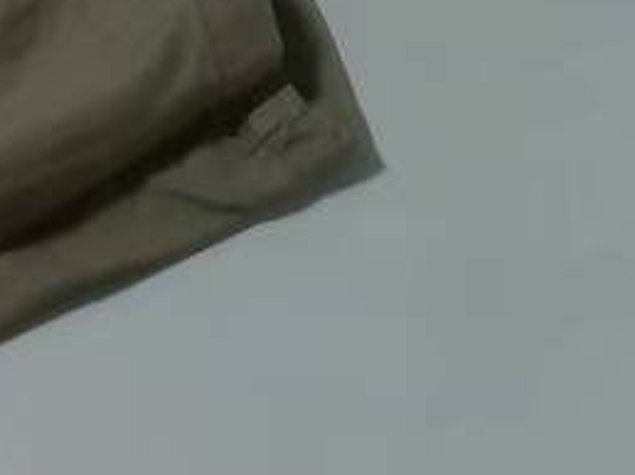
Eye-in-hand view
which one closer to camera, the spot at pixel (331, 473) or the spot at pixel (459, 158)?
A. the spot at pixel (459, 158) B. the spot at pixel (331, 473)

B.

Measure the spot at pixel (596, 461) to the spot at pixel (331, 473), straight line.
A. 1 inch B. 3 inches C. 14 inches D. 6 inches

B.

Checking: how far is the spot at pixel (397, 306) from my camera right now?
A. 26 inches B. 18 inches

B.

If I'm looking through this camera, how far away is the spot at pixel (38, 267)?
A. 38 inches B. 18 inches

B.

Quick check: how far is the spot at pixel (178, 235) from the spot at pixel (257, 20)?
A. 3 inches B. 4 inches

A.

